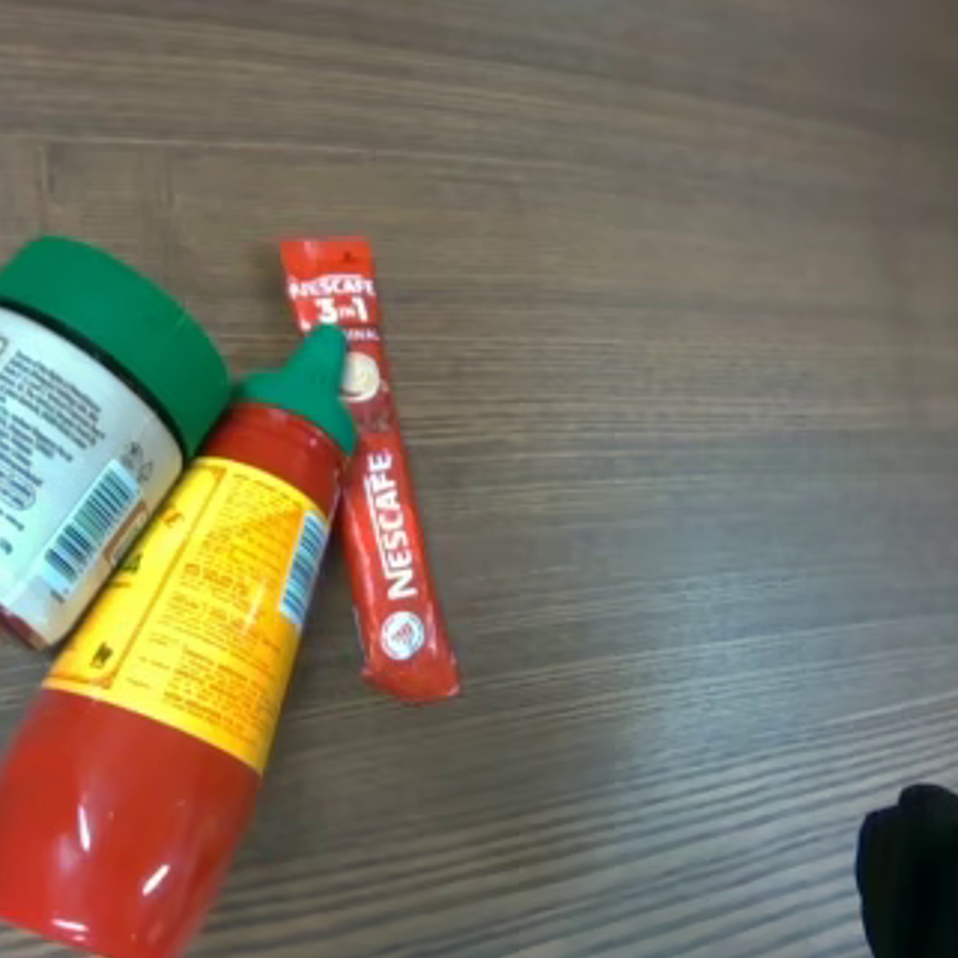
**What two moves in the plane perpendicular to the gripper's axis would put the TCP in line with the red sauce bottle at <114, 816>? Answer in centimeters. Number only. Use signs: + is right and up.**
(-6.7, -8.3)

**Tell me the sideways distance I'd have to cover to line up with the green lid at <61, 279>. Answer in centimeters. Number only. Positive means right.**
-8.5

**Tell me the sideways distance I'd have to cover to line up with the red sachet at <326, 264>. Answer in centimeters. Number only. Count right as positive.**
-3.2

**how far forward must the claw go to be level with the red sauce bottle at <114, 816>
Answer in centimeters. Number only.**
8.7

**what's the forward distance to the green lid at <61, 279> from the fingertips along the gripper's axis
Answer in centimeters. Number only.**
15.4

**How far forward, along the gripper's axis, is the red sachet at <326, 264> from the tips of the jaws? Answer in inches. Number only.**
9.7

